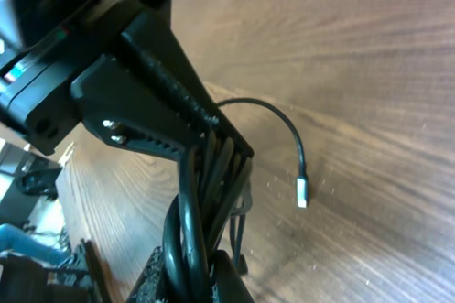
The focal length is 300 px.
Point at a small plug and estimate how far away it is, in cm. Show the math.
Location: (301, 180)
Edge pixels: (303, 176), (303, 207)
Apparent span = 207 - 176 = 31 px
Actual span ≈ 3.0 cm
Distance = focal length × actual span / apparent span = 300 × 3.0 / 31 = 29.0 cm
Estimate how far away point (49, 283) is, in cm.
42.4
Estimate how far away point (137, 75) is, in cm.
13.1
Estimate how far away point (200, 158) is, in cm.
11.7
